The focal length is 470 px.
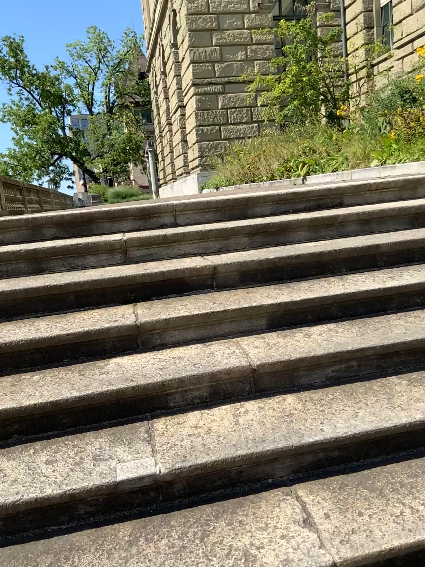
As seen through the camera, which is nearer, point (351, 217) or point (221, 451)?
point (221, 451)

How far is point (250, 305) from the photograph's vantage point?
2.08 m

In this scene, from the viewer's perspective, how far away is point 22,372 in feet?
6.00

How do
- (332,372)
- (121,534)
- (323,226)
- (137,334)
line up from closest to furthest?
1. (121,534)
2. (332,372)
3. (137,334)
4. (323,226)

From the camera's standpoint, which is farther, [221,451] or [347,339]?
[347,339]

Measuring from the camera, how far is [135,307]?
2.07m

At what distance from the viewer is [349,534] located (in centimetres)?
124

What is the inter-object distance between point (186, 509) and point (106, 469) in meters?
0.27

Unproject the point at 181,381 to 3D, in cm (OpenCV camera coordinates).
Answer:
(-11, 38, 171)

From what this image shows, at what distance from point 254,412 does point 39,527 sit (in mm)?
757

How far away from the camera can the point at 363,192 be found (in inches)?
119

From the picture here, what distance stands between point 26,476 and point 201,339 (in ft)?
2.82

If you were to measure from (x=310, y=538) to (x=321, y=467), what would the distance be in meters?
0.31

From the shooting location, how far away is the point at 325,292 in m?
2.14

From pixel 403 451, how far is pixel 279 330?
68 cm

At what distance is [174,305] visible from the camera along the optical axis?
2.06 m

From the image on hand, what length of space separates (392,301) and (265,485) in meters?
1.09

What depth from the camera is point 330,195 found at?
2.94m

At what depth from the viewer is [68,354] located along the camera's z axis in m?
1.94

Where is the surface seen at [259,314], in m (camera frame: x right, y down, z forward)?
(0.21, 0.17, 2.09)

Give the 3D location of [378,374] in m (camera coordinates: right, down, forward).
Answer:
(0.66, 0.38, 1.86)

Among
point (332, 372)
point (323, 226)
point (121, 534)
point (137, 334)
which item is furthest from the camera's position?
point (323, 226)
